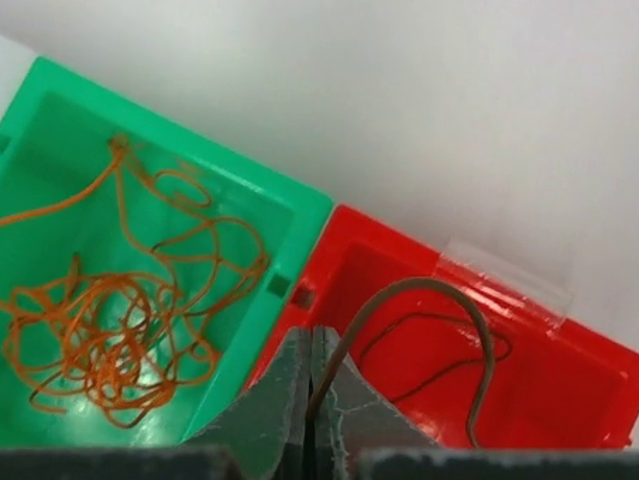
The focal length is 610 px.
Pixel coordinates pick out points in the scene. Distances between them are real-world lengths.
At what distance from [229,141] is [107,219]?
0.068 meters

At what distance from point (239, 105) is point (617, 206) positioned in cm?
18.4

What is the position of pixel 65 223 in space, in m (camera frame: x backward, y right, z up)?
(-0.266, -0.111, 0.007)

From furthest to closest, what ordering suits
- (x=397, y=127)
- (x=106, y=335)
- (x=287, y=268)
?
1. (x=397, y=127)
2. (x=106, y=335)
3. (x=287, y=268)

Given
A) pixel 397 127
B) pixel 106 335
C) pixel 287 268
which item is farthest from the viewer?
pixel 397 127

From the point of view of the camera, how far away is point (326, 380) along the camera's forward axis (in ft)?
0.340

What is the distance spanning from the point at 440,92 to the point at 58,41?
190 millimetres

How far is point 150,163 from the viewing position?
0.283 m

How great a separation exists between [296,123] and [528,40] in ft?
0.385

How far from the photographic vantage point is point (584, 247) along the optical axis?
0.919 feet

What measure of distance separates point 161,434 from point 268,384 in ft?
0.633

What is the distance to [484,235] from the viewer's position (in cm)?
28.3

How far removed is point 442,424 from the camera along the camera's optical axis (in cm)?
27.0

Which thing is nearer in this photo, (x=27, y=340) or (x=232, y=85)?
(x=27, y=340)

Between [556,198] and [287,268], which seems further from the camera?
[556,198]

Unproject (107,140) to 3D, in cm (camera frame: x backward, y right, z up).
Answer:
(-24.7, -8.5, 4.0)

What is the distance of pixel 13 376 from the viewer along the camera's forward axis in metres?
0.274

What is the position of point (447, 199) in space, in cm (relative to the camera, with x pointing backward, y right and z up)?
(-28.7, 6.0, 1.9)

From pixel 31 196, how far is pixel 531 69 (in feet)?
0.749

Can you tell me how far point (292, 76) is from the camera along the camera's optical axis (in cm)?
29.8

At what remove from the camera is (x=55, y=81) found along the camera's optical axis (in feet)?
0.713

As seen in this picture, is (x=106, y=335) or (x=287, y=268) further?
(x=106, y=335)

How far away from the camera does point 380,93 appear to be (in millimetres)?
295
